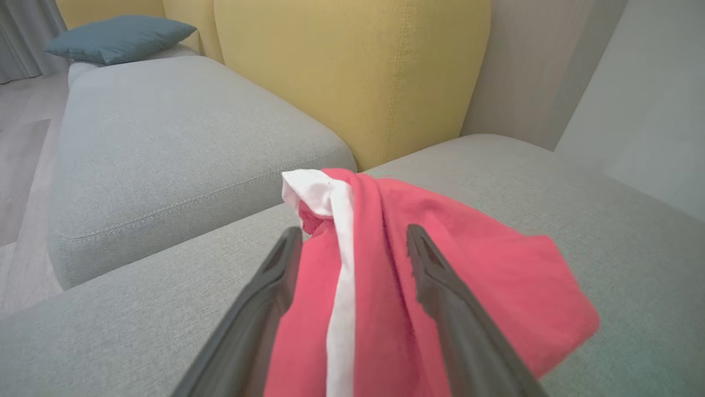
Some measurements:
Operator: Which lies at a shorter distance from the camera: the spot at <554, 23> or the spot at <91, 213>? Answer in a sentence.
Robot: Of the spot at <91, 213> and the spot at <554, 23>, the one nearer the lens is the spot at <91, 213>.
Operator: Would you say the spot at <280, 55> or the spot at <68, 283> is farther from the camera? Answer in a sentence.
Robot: Of the spot at <280, 55> and the spot at <68, 283>, the one sitting further away is the spot at <280, 55>.
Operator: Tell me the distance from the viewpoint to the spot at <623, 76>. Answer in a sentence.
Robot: The camera sees the spot at <623, 76> at a depth of 63.4 cm.
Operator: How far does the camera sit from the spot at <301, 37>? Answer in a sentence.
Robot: In camera coordinates, the spot at <301, 37> has a depth of 67.6 cm.
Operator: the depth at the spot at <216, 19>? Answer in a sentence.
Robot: The estimated depth of the spot at <216, 19> from the camera is 113.1 cm.
